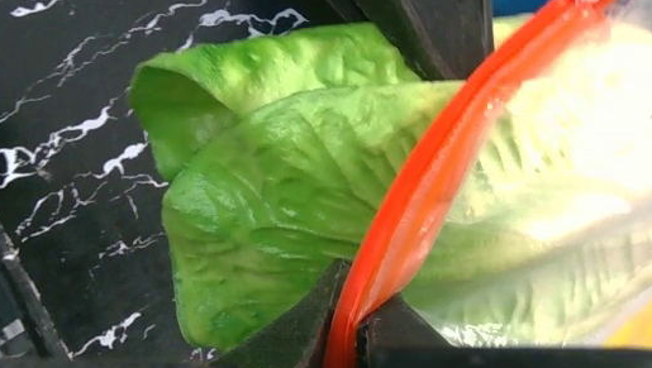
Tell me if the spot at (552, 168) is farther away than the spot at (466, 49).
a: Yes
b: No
b
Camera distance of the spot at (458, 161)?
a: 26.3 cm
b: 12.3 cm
b
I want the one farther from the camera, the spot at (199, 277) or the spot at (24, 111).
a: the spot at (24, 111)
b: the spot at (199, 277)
a
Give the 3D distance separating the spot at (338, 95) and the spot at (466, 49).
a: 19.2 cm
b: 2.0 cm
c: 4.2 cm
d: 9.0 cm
c
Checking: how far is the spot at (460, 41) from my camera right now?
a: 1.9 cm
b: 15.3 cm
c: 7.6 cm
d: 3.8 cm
b
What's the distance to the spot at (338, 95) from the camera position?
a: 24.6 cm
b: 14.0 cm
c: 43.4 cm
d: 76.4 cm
b
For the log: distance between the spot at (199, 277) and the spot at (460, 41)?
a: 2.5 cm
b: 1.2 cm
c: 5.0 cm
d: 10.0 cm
d
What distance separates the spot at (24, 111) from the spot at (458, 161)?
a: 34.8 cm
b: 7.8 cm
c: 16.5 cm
a
